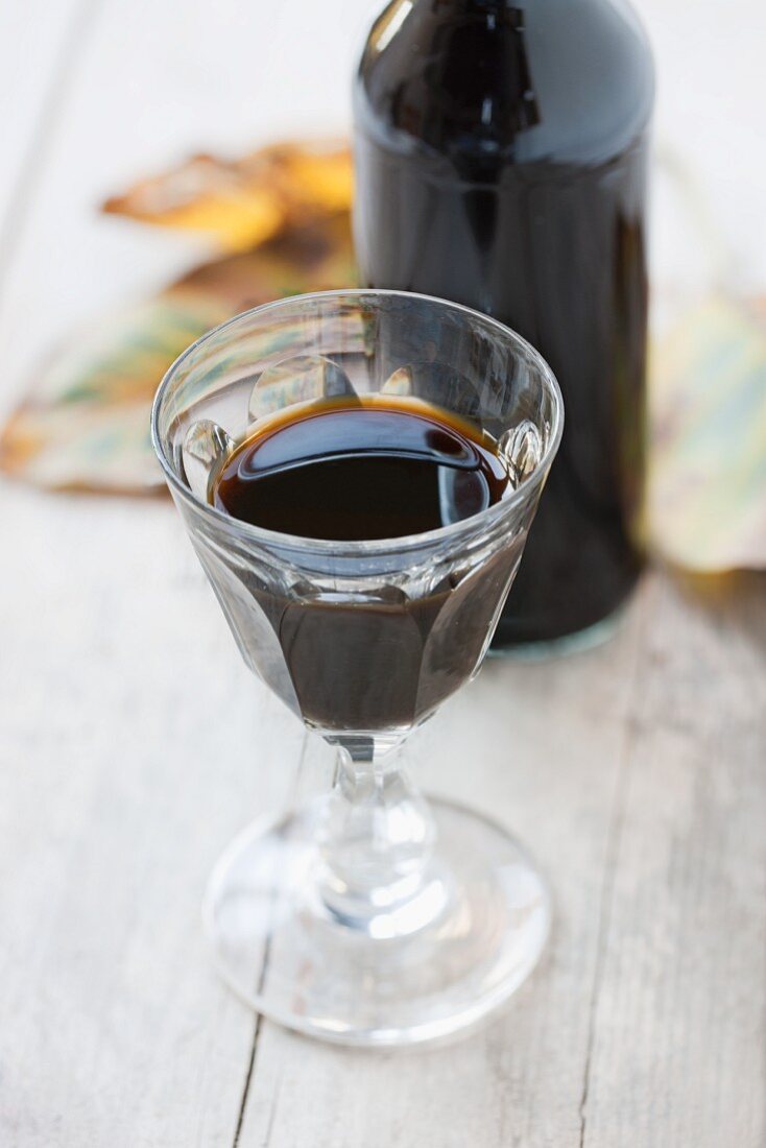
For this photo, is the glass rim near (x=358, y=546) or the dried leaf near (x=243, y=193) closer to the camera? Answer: The glass rim
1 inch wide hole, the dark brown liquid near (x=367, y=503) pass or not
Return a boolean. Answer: False
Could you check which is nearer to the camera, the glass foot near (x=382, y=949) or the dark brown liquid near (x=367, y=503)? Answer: The dark brown liquid
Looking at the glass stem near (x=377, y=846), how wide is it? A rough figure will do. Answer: 1 inch
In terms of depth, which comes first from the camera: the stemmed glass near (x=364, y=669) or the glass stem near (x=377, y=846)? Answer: The stemmed glass
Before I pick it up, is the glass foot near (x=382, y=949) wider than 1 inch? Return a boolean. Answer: True
